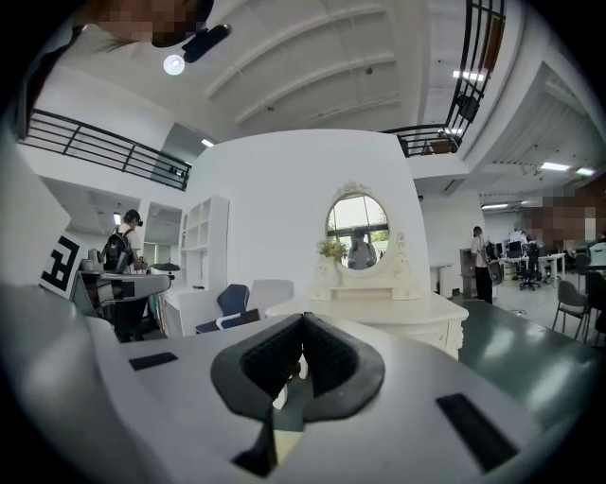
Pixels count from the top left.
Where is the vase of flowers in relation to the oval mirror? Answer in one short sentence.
The vase of flowers is next to the oval mirror, on its left side.
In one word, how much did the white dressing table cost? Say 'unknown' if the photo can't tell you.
Unknown
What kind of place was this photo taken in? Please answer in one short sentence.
It is a large indoor space with white walls, a high ceiling and office-style furniture.
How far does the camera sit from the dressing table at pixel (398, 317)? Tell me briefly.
Measured from the camera, the dressing table at pixel (398, 317) is 49 cm away.
